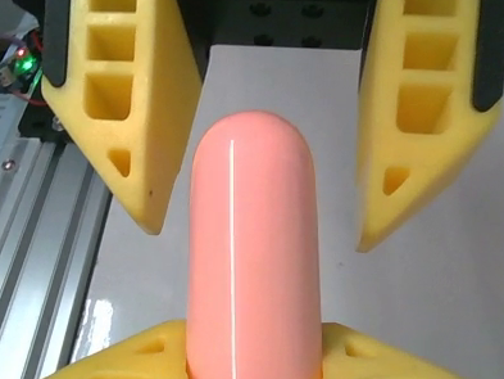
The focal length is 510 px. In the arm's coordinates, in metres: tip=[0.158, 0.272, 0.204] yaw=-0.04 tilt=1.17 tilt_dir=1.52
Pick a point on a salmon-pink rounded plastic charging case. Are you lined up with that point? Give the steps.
Salmon-pink rounded plastic charging case: at (252, 274)
Going straight down, the gripper lands at: (258, 351)
Error right in the image: about -0.002 m
Error up in the image: about 0.001 m
Image right, in the arm's axes = (cos(yaw), sin(yaw)) = (cos(-0.04), sin(-0.04)) = (0.999, -0.040)
Image up, in the arm's axes = (-sin(yaw), cos(yaw)) = (0.040, 0.999)
Move = error right * image right + error up * image up = -0.002 * (0.999, -0.040) + 0.001 * (0.040, 0.999) = (-0.002, 0.001) m
New position = tip + move = (0.158, 0.272) + (-0.002, 0.001) = (0.156, 0.273) m
Length of the move = sqrt((-0.002)^2 + 0.001^2) = 0.002 m
Lined up (within 0.02 m)? 0.002 < 0.02, so yes
